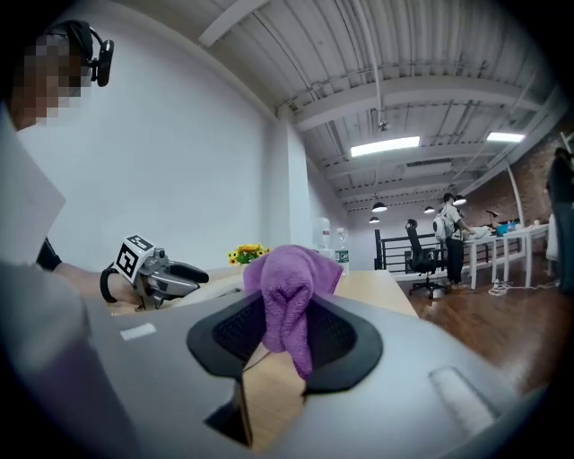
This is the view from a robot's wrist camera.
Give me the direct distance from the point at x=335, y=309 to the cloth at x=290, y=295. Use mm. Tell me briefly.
The straight-line distance between the point at x=335, y=309 and the cloth at x=290, y=295 is 33 millimeters.
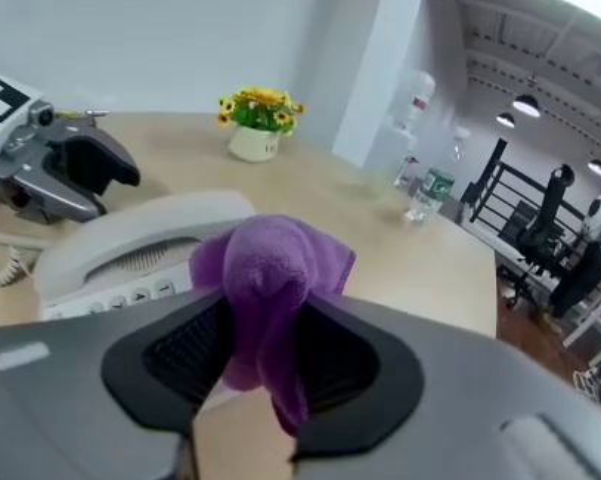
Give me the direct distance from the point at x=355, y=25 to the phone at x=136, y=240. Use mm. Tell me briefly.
The straight-line distance between the point at x=355, y=25 and the phone at x=136, y=240 is 1226 millimeters.
